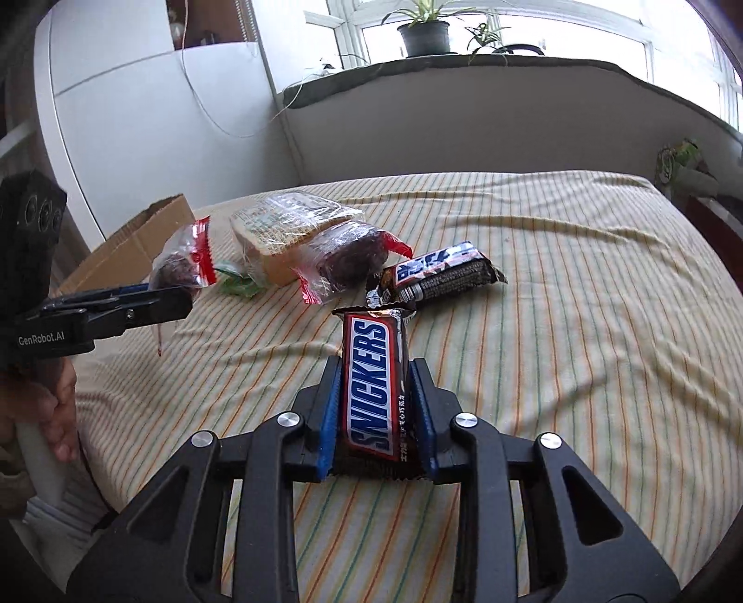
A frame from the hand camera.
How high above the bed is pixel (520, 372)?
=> 0.0 inches
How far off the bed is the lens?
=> 4.4 inches
